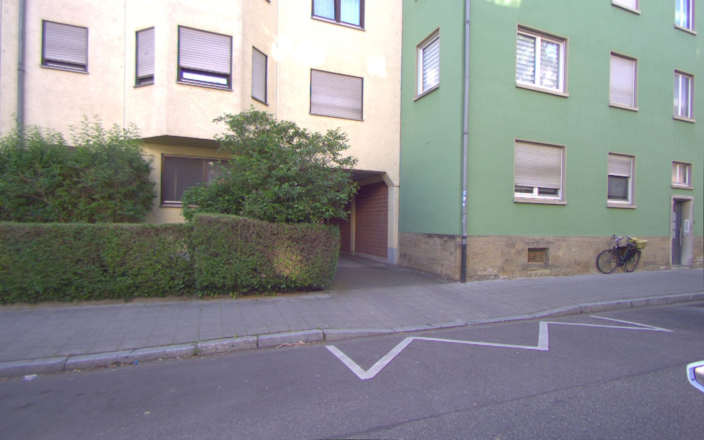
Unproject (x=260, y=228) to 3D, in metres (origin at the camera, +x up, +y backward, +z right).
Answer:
(-0.11, -6.82, -1.79)

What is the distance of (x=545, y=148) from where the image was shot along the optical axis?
10247mm

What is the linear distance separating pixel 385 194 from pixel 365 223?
1827 millimetres

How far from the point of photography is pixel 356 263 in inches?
457

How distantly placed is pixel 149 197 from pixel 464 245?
794 centimetres

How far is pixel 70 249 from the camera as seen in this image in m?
5.82

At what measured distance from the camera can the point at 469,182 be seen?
9.15m

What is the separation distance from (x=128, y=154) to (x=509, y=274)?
946 centimetres

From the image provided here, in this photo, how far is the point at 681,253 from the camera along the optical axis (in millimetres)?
12863

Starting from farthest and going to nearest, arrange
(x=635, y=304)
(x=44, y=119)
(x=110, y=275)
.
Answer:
(x=44, y=119) → (x=635, y=304) → (x=110, y=275)

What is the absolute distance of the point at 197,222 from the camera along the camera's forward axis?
635 centimetres

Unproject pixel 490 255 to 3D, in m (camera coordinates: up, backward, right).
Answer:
(-0.82, -9.42, 3.55)

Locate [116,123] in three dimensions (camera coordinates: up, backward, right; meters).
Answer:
(2.32, -8.75, -5.76)

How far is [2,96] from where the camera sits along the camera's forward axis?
7.95 metres

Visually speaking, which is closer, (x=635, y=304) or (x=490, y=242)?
(x=635, y=304)

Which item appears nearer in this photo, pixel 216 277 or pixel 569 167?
pixel 216 277

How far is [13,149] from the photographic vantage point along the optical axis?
675cm

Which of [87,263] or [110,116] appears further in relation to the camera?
[110,116]

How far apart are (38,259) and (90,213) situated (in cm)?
310

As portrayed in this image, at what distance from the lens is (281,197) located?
7196 mm

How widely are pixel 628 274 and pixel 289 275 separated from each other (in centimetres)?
965

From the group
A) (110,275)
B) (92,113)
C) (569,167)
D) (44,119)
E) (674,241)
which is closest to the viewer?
(110,275)

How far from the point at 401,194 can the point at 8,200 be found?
9120 mm
